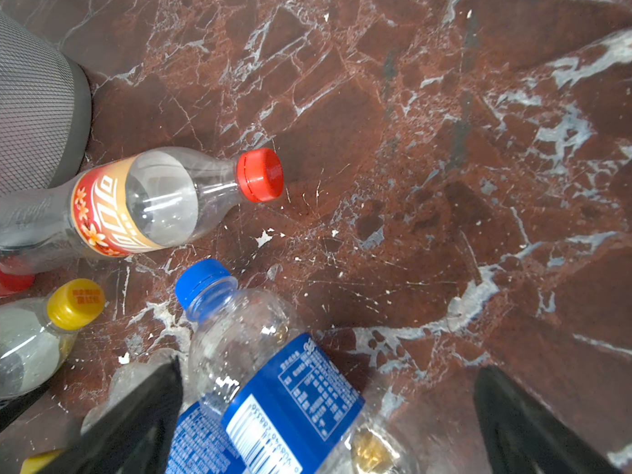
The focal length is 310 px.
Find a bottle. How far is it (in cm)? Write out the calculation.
Position in the image: (151, 200)
Edge pixels: (116, 161), (134, 253)
Apparent span = sqrt((134 - 116)**2 + (253 - 161)**2) = 94 px
True span ~ 5.4 cm
Depth = focal length * true span / apparent span = 310 * 5.4 / 94 = 17.8 cm
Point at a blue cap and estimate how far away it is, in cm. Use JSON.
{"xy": [206, 272], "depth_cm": 17.4}
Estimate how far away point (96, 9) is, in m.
0.347
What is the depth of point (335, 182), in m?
0.205
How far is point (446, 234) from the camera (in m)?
0.176
